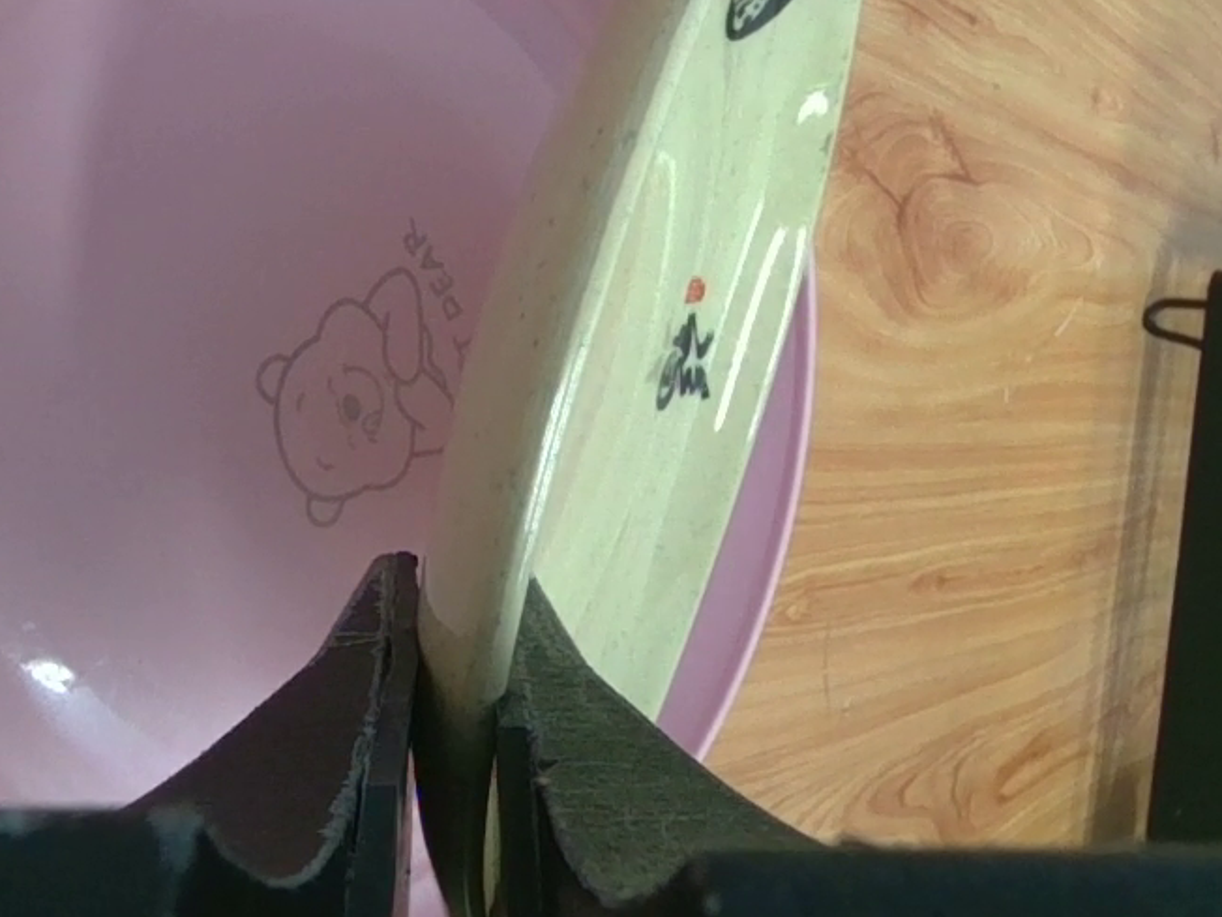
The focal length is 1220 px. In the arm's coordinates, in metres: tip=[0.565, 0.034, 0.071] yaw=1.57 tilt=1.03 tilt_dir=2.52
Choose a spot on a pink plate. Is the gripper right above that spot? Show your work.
Pink plate: pixel (182, 75)
Where the gripper would land: (235, 538)
Offset right in the picture ≈ -0.007 m
Offset up in the picture ≈ 0.068 m
Picture right, in the arm's axes = (cos(yaw), sin(yaw)) = (cos(1.57), sin(1.57)) = (0.001, 1.000)
Picture up, in the arm's axes = (-sin(yaw), cos(yaw)) = (-1.000, 0.001)
Move = offset right * picture right + offset up * picture up = -0.007 * (0.001, 1.000) + 0.068 * (-1.000, 0.001) = (-0.068, -0.007) m
New position = tip + move = (0.565, 0.034) + (-0.068, -0.007) = (0.497, 0.027) m
Distance to move = sqrt((-0.068)^2 + (-0.007)^2) = 0.068 m
Lined up (within 0.02 m)? 0.068 >= 0.02, so no
